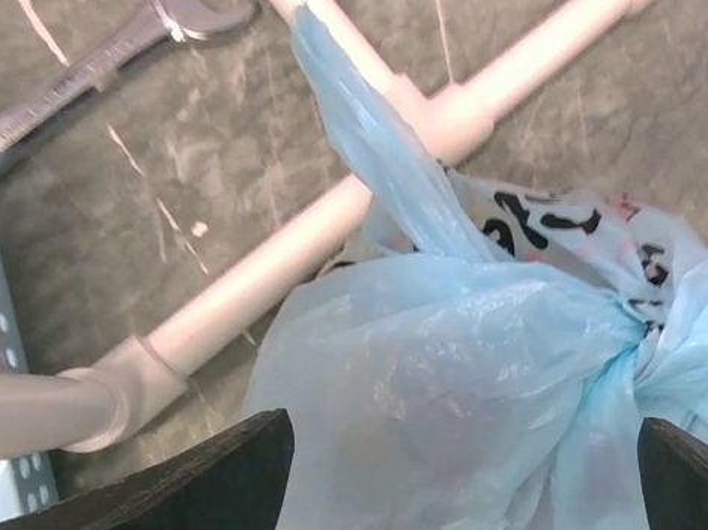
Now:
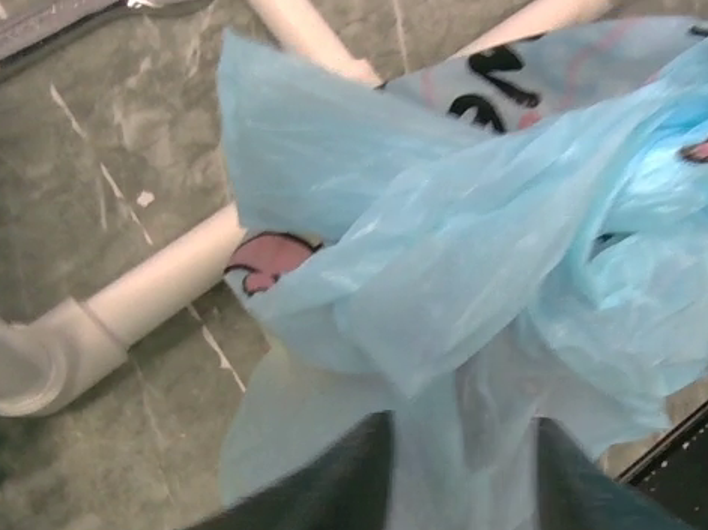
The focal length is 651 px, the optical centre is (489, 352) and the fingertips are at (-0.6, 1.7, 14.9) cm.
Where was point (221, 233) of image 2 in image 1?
[269, 263]
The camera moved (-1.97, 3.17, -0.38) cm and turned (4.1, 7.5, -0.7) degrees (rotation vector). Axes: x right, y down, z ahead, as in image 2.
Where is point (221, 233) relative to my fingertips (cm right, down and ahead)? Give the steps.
Same point in image 1: (269, 263)
Lens distortion: small
Corrected for the turn = (269, 263) rotated by (-4.1, -7.5, 0.7) degrees = (172, 303)
Parallax in y = 303 - 233 = 70 px
Pixels from centre = 303 - 352 = -49 px
Depth = (focal length × move down - pixels from centre × move ahead) / parallax = (651 × 3.17 - (-49) × (-0.38)) / 70 = (2063.67 - 18.62) / 70 = 2045.05 / 70 = 29.2 cm
Right of the camera = (x - centre x) × depth / focal length = (221 - 489) × 29.2 / 651 = -12.0 cm
Down from the camera = (y - centre y) × depth / focal length = (233 - 352) × 29.2 / 651 = -5.3 cm
From the fingertips = (right, down, depth) - fingertips = (-12.0, -5.3, 29.2) - (-0.6, 1.7, 14.9) = (-11.4, -7.0, 14.3) cm
Would the fingertips close on that exact spot? no
